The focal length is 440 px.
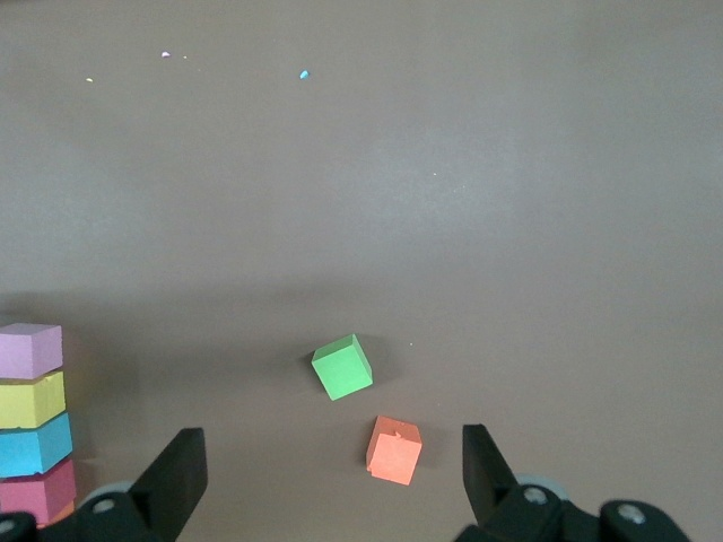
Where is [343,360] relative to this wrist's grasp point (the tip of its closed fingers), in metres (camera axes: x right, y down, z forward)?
(-0.015, 0.054, 0.404)

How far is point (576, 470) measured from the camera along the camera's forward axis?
0.649 m

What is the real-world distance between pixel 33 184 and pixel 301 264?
386 mm

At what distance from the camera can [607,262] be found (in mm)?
618

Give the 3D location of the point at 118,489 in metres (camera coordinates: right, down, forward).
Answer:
(-0.064, 0.056, 0.112)

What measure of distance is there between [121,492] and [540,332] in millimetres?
608

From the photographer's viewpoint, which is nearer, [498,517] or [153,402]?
[498,517]

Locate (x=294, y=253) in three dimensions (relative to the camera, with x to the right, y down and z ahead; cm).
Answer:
(-9.8, -2.7, 61.3)

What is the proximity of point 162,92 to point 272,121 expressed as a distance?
15.5 cm

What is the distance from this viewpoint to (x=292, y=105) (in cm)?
59.3

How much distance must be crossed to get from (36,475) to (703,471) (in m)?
0.957

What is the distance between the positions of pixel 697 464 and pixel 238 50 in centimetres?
89.2

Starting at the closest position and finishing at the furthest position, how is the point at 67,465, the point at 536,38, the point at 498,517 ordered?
1. the point at 498,517
2. the point at 536,38
3. the point at 67,465

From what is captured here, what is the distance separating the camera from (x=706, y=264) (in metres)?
0.619

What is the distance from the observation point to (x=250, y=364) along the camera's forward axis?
24.70 inches

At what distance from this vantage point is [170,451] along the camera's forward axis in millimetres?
136

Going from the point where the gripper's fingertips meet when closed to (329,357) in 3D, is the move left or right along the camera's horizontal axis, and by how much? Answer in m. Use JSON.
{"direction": "left", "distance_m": 0.035}

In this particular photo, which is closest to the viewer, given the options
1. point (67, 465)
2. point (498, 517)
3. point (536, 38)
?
point (498, 517)

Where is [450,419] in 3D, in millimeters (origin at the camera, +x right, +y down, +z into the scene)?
(126, 215, 639)

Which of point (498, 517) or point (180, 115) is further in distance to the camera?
point (180, 115)

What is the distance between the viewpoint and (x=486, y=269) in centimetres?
61.8

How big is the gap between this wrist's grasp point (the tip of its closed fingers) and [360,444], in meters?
0.516

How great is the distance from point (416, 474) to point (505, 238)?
1.216ft

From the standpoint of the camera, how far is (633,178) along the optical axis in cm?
60.6

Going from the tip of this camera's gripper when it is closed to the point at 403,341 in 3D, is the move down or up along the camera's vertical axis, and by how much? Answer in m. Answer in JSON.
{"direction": "down", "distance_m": 0.039}

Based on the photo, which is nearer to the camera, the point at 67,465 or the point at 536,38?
the point at 536,38

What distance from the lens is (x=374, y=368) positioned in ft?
2.068
